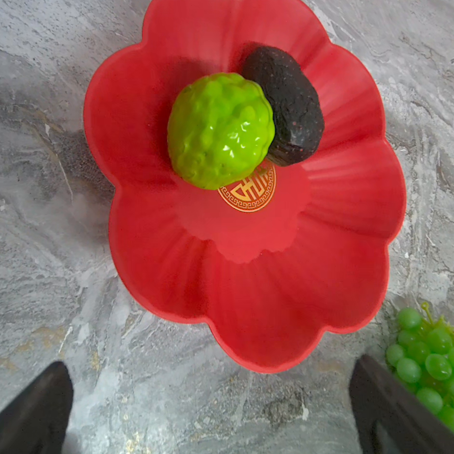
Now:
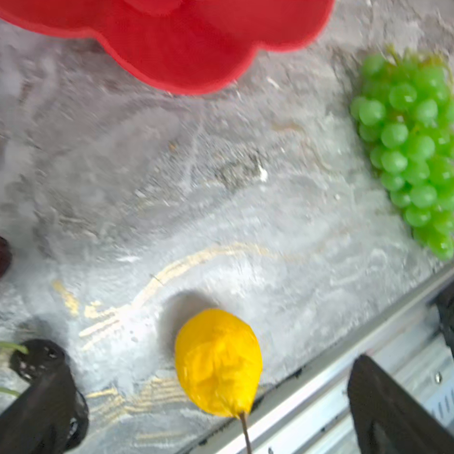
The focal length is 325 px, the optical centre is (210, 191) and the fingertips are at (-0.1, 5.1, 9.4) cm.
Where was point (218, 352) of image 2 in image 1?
out of view
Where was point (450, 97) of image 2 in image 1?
out of view
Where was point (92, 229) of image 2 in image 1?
out of view
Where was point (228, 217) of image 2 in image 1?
out of view
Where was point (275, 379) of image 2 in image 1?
out of view
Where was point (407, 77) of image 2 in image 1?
[442, 347]
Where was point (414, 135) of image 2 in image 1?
[448, 406]
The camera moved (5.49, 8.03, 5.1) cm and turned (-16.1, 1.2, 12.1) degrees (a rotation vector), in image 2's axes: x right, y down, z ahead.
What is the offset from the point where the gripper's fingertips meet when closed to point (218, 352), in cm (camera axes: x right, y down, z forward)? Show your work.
Match in image 1: out of view, so can't triangulate
Depth ~ 17.6 cm
Right of the camera ~ 0.5 cm
Down from the camera ~ 8.1 cm
Offset = (right, down, depth) - fingertips = (0.5, 8.1, 17.6) - (-0.1, 5.1, 9.4) = (0.6, 3.0, 8.2) cm
Is that point where the fingertips would close? no
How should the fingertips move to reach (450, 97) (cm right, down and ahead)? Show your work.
Match in image 1: out of view, so can't triangulate
Depth ~ 24.3 cm
Right of the camera ~ 18.1 cm
Down from the camera ~ -6.6 cm
Offset = (right, down, depth) - fingertips = (18.1, -6.6, 24.3) - (-0.1, 5.1, 9.4) = (18.2, -11.7, 14.9) cm
Is that point where the fingertips would close? no
